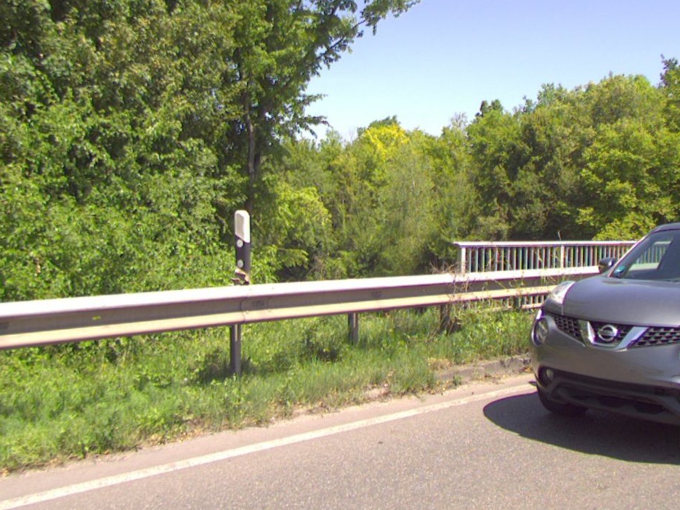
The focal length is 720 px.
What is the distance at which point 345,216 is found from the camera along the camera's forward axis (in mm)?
71823

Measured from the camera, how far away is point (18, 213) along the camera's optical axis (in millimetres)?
6781

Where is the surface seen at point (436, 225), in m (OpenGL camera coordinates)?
(7.18, 2.14, -53.90)

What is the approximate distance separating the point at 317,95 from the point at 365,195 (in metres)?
45.6

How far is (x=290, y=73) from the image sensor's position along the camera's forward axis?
1646 centimetres

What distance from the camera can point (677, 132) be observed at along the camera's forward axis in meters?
40.7

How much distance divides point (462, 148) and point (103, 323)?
70.9m

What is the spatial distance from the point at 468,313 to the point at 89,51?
519 cm

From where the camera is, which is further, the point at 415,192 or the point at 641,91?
the point at 415,192

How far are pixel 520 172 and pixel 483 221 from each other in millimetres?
3993

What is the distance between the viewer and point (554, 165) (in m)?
45.2

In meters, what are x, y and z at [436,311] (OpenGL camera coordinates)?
(1.05, -0.59, -7.98)

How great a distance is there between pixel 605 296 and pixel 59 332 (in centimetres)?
383

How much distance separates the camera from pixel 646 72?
186 feet

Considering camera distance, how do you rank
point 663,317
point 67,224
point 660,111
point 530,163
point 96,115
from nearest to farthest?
point 663,317 → point 67,224 → point 96,115 → point 660,111 → point 530,163

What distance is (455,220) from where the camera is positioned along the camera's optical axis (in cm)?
5070

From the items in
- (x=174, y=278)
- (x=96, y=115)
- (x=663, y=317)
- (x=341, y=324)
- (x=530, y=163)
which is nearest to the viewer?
(x=663, y=317)

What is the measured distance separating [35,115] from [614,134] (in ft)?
133

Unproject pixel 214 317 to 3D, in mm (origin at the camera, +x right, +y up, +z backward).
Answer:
(-968, -460, -5549)

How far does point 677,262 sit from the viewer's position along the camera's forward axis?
6.89 meters

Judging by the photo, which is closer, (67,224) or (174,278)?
(67,224)

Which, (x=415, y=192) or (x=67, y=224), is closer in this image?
(x=67, y=224)

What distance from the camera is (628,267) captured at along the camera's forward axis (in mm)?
6241
